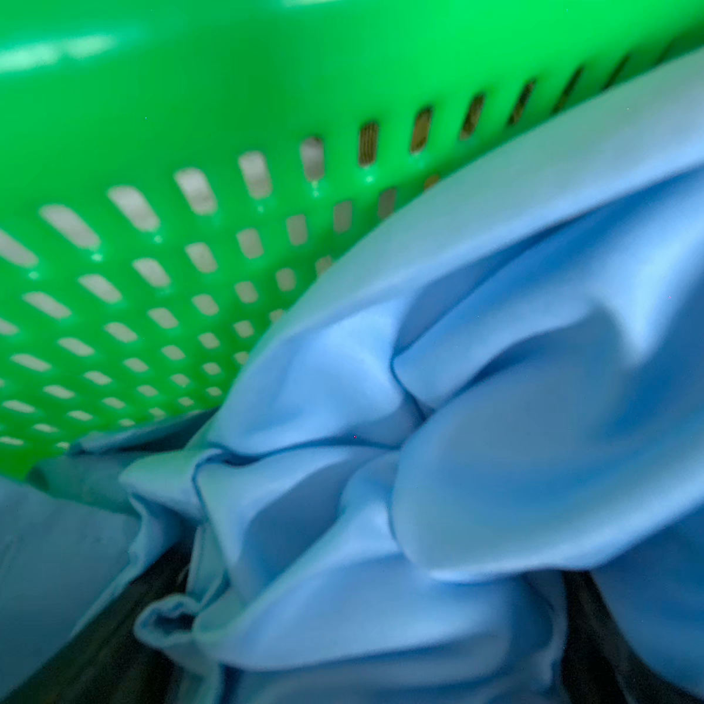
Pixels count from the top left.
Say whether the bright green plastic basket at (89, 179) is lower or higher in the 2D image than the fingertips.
higher
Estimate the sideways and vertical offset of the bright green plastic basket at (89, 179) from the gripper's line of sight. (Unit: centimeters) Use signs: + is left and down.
(+3.9, -8.2)
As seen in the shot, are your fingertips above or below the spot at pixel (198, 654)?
above
